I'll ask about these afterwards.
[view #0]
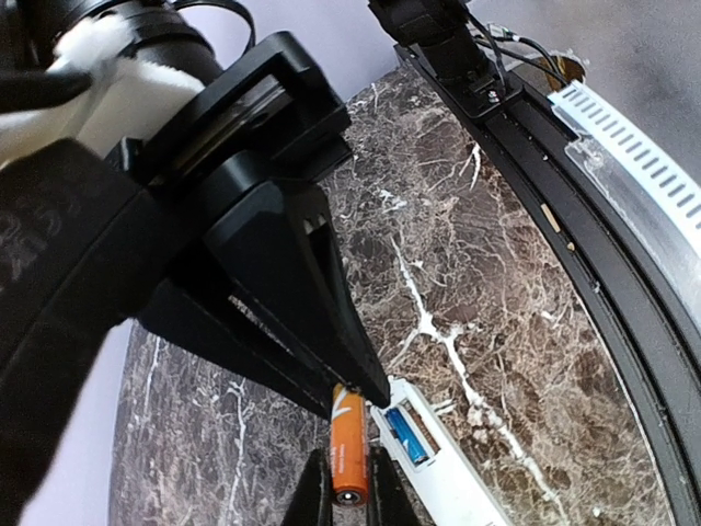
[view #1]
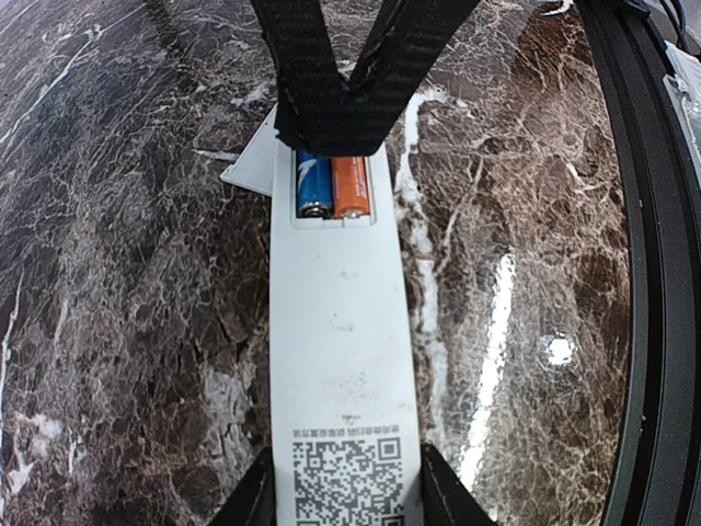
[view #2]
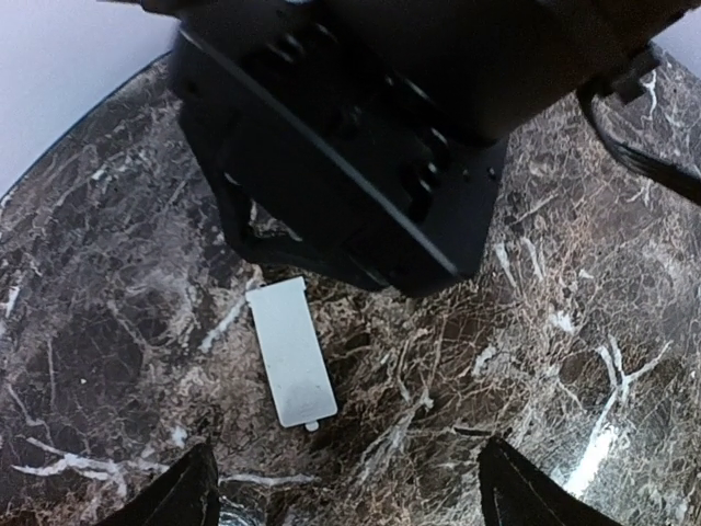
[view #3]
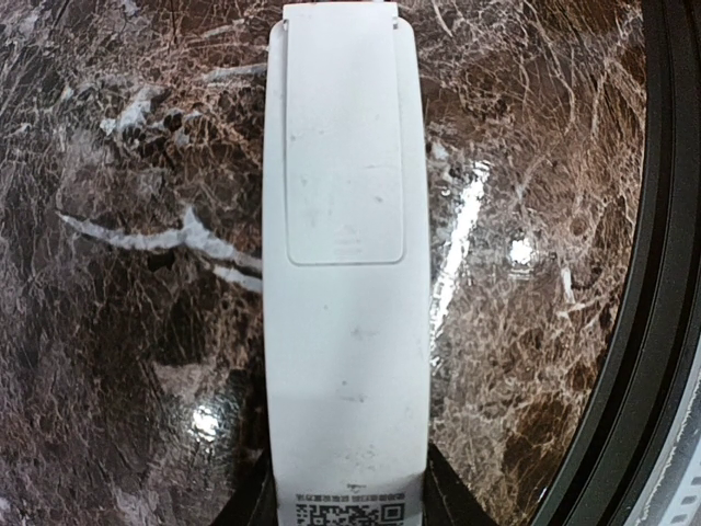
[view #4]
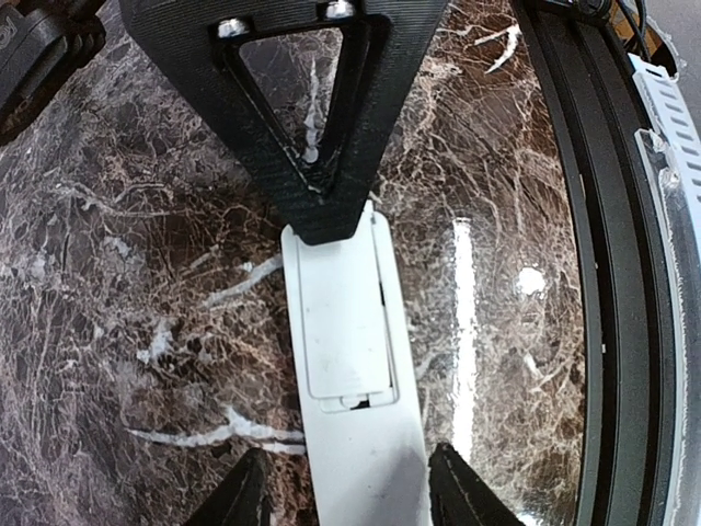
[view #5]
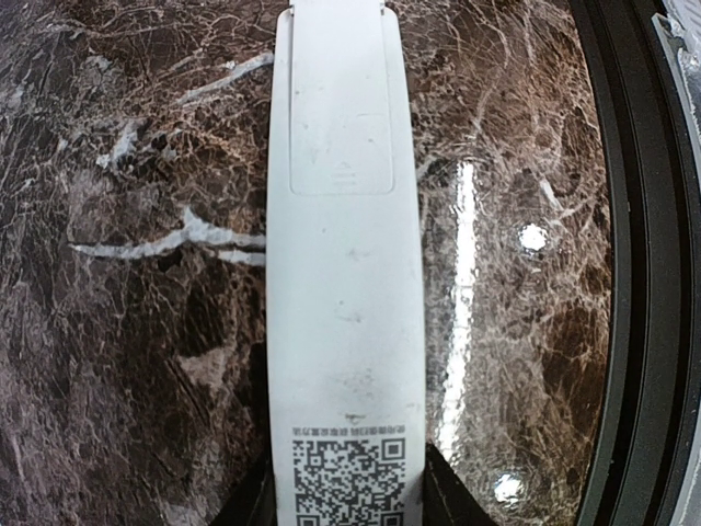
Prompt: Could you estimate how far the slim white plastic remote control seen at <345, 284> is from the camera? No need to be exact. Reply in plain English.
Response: Along the camera's viewing axis, the slim white plastic remote control seen at <345, 284> is 8 centimeters out.

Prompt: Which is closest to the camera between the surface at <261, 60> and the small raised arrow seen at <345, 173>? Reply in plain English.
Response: Of the two, the surface at <261, 60> and the small raised arrow seen at <345, 173>, the one nearest the camera is the small raised arrow seen at <345, 173>.

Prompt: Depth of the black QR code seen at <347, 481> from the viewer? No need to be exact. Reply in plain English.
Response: The picture puts the black QR code seen at <347, 481> at a depth of 7 centimeters.

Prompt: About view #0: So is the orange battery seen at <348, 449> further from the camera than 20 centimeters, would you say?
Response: nope

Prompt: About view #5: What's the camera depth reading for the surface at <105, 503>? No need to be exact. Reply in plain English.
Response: The depth at the surface at <105, 503> is 9 centimeters.

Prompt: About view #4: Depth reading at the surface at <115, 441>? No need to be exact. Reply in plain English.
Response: Relative to the camera, the surface at <115, 441> sits at a depth of 12 centimeters.

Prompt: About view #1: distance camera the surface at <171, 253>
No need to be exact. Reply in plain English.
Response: Along the camera's viewing axis, the surface at <171, 253> is 13 centimeters out.

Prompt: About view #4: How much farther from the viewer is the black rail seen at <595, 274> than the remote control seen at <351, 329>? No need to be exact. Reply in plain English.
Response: Depth-wise, the black rail seen at <595, 274> exceeds the remote control seen at <351, 329> by 3 centimeters.

